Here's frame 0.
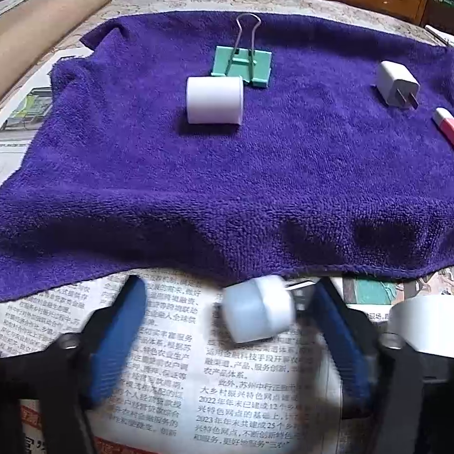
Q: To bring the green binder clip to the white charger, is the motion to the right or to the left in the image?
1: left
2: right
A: 2
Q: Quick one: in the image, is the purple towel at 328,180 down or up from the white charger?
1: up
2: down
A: 2
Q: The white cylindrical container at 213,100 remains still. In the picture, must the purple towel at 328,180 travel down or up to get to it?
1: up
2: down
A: 1
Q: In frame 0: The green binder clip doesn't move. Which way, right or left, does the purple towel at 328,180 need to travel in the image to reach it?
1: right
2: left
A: 2
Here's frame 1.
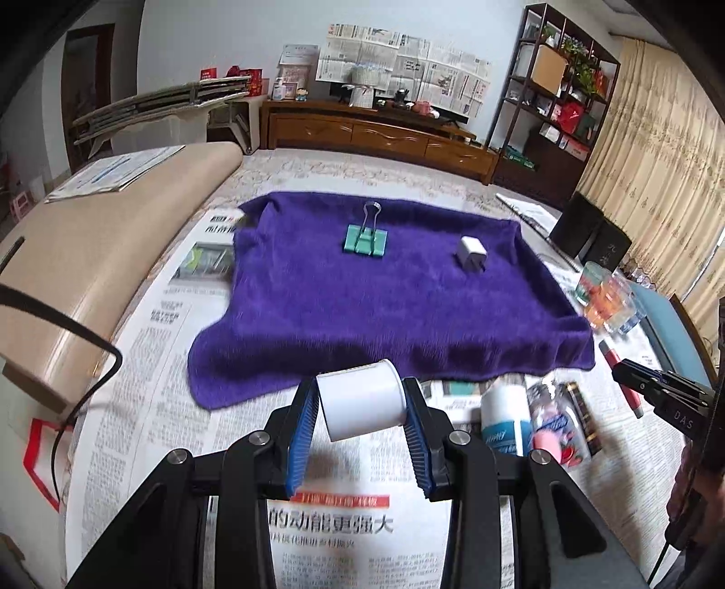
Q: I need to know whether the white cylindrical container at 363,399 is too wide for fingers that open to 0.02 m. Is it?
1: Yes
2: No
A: 1
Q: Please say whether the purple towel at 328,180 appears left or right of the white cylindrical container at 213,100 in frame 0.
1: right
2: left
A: 1
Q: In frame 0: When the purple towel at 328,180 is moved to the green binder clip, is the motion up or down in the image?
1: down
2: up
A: 2
